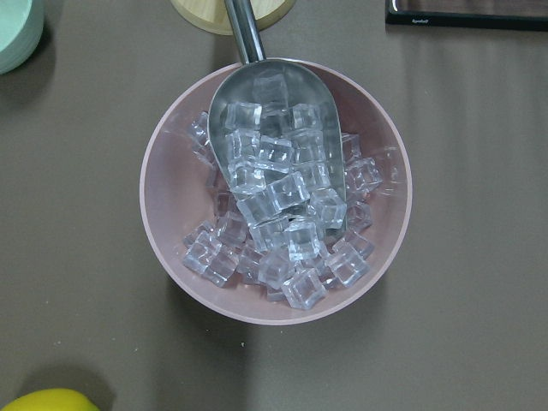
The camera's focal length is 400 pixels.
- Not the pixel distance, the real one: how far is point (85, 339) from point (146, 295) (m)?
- ~0.069 metres
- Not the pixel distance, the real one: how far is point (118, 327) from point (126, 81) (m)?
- ~0.246 metres
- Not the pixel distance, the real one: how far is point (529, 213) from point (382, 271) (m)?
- ~0.200 metres
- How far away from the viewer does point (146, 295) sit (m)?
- ~0.375 metres
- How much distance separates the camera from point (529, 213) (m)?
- ~0.379 metres
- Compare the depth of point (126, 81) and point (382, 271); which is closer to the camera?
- point (382, 271)
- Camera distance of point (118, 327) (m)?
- ~0.370 metres
